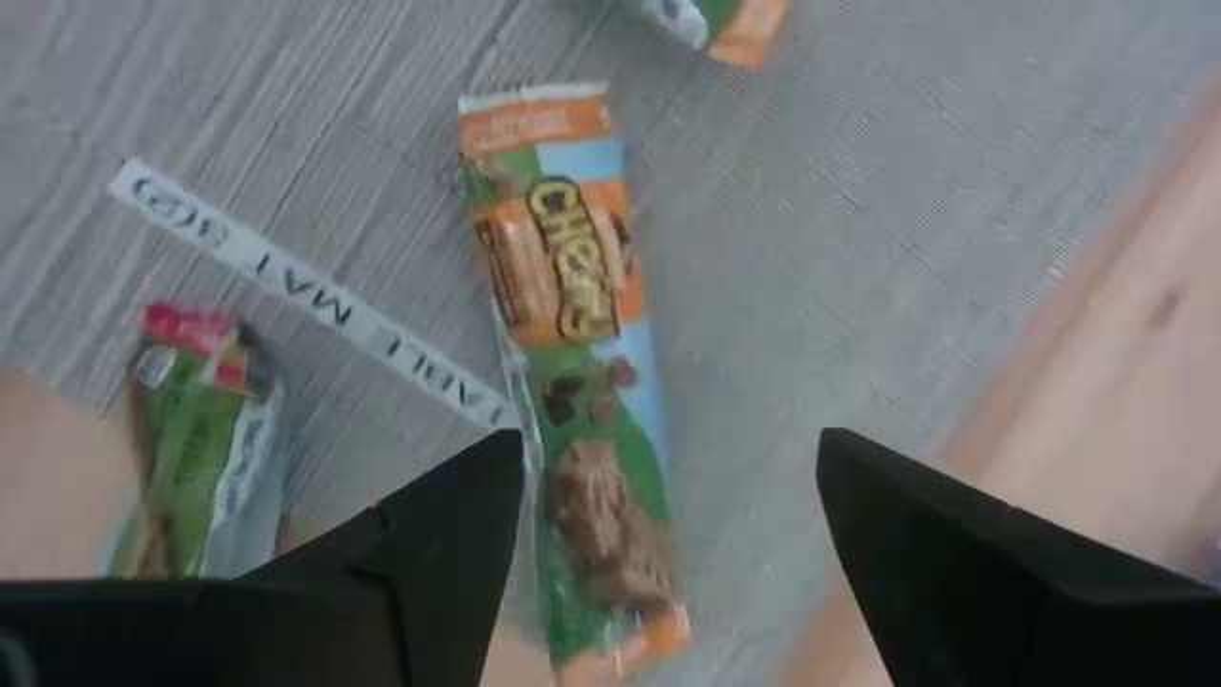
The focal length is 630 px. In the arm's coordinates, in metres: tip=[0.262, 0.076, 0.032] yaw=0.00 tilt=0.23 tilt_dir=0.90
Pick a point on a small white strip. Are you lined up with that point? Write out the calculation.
Small white strip: pixel (172, 208)
Spot straight below the gripper: (648, 415)
Error right in the picture ≈ -0.096 m
Error up in the picture ≈ 0.043 m
Picture right, in the arm's axes = (cos(yaw), sin(yaw)) = (cos(0.00), sin(0.00)) = (1.000, 0.000)
Picture up, in the arm's axes = (-sin(yaw), cos(yaw)) = (0.000, 1.000)
Move = error right × picture right + error up × picture up = -0.096 × (1.000, 0.000) + 0.043 × (0.000, 1.000) = (-0.096, 0.043) m
Goal = tip + move = (0.262, 0.076) + (-0.096, 0.043) = (0.166, 0.119) m
Length of the move = √((-0.096)² + 0.043²) = 0.105 m
Lined up (within 0.02 m)? 0.105 ≥ 0.02, so no
